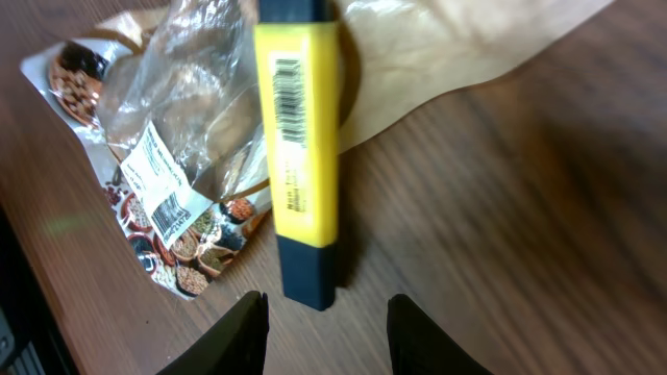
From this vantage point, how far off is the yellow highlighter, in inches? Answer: About 4 inches.
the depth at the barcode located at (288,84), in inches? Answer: About 4 inches.
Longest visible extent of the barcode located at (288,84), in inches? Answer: About 1 inch.
